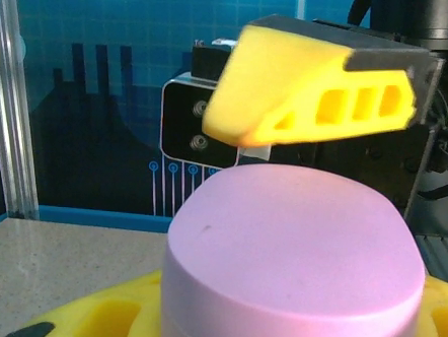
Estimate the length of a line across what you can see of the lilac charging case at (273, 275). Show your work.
Actual span ≈ 4.0 cm
Endpoints: (162, 275), (424, 275)
Span in the image = 424 − 162 = 262 px
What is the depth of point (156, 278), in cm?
7.5
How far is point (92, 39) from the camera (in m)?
0.663
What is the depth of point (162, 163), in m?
0.709
